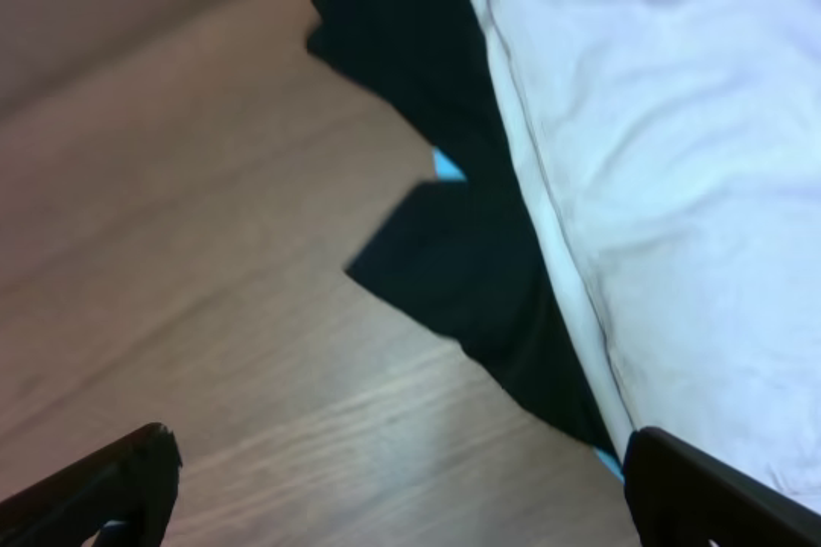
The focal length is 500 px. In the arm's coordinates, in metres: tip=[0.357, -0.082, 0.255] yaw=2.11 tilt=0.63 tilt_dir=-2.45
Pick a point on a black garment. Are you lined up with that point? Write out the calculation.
Black garment: pixel (450, 263)
Spot straight below the gripper: (443, 389)
Offset right in the picture ~ 0.007 m
Offset up in the picture ~ 0.091 m
Picture right, in the arm's axes = (cos(yaw), sin(yaw)) = (cos(2.11), sin(2.11)) = (-0.513, 0.858)
Picture up, in the arm's axes = (-sin(yaw), cos(yaw)) = (-0.858, -0.513)
Move = offset right * picture right + offset up * picture up = 0.007 * (-0.513, 0.858) + 0.091 * (-0.858, -0.513) = (-0.082, -0.041) m
New position = tip + move = (0.357, -0.082) + (-0.082, -0.041) = (0.275, -0.123) m
Length of the move = sqrt((-0.082)**2 + (-0.041)**2) = 0.092 m
Lined up (within 0.02 m)? 0.092 >= 0.02, so no
